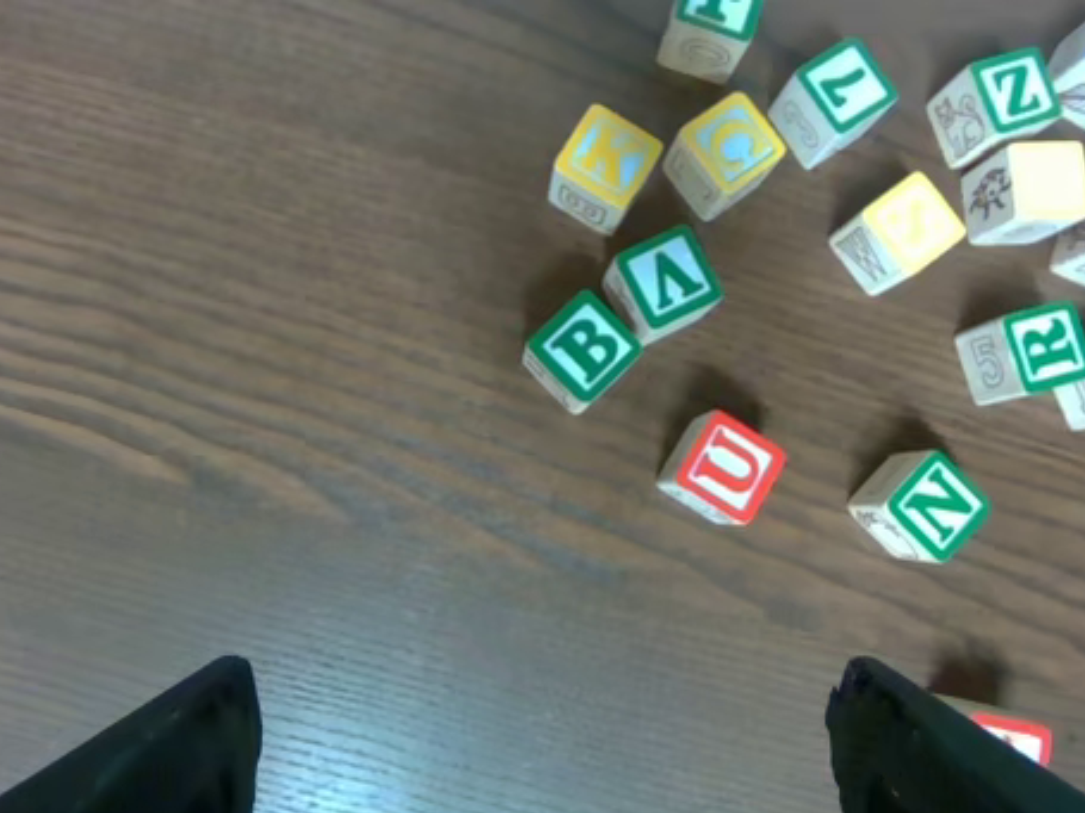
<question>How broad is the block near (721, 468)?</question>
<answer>0.034 meters</answer>
